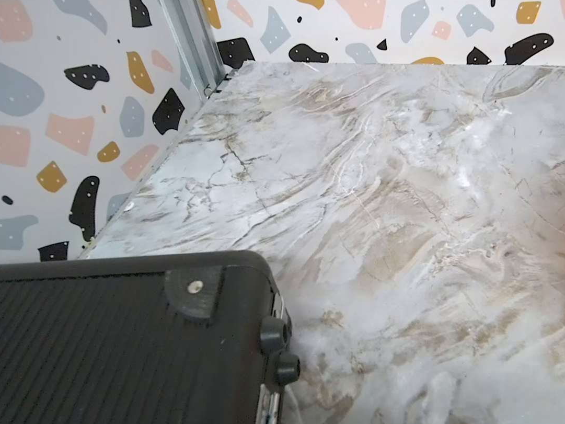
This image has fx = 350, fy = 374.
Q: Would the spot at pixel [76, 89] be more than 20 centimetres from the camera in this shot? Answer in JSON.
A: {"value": true}
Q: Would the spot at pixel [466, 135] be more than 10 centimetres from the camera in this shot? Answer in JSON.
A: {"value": true}
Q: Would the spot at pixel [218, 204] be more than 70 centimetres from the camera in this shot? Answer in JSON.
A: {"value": false}
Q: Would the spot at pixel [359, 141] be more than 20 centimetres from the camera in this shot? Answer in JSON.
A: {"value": true}
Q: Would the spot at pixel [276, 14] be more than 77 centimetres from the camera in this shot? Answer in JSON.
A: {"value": false}
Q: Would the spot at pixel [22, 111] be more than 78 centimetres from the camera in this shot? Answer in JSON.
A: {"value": false}
